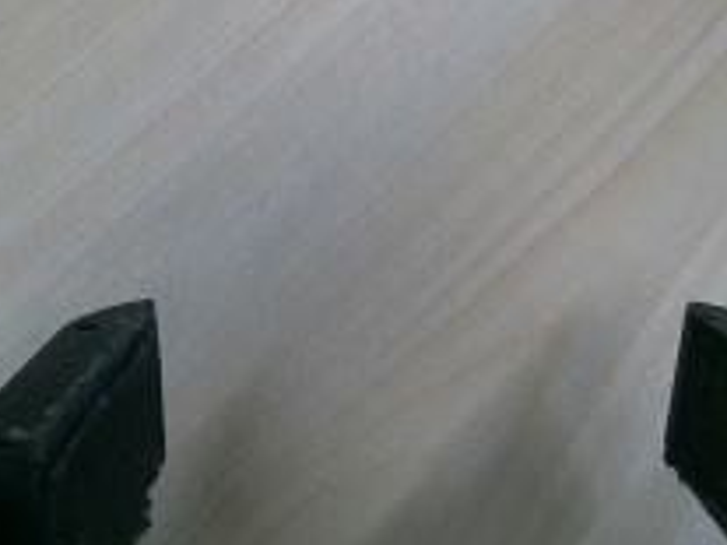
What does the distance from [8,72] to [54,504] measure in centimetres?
10.1

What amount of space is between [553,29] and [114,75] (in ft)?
0.268

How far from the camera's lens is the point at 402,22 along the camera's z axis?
0.145 m

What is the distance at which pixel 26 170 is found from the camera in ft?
0.439

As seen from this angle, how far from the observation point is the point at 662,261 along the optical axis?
13.2 cm

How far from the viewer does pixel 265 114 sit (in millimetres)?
139

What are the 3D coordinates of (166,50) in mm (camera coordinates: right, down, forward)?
(-36, -41, 142)

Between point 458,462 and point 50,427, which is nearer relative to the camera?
point 50,427

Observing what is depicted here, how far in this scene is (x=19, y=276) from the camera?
12.9 centimetres

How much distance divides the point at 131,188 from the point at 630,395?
0.302ft

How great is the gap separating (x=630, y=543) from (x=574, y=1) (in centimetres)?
9.8

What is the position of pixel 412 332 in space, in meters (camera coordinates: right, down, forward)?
(0.008, 0.010, 0.128)

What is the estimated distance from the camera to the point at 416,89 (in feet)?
0.461

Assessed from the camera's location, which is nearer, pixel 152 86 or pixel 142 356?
pixel 142 356

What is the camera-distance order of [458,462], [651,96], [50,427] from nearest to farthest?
[50,427] → [458,462] → [651,96]

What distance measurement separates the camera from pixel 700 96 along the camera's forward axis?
0.465ft

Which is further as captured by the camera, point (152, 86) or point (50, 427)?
point (152, 86)

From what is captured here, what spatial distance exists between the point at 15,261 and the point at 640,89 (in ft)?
0.379

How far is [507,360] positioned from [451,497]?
0.079 ft

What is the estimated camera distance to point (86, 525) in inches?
2.81

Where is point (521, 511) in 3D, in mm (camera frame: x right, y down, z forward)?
(25, 38, 119)

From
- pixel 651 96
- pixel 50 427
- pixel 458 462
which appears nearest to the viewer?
pixel 50 427

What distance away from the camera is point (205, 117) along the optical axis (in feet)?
0.453
